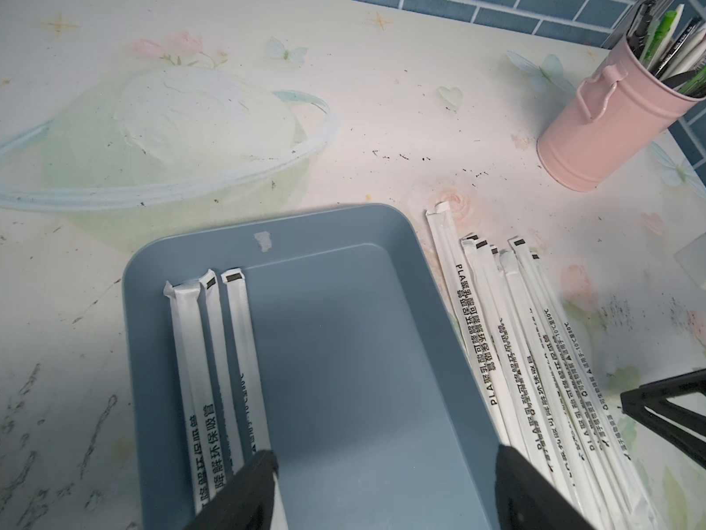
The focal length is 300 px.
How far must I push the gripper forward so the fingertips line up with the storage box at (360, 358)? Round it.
11 cm.
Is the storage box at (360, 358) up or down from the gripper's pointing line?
Down.
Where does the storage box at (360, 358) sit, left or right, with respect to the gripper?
Left.
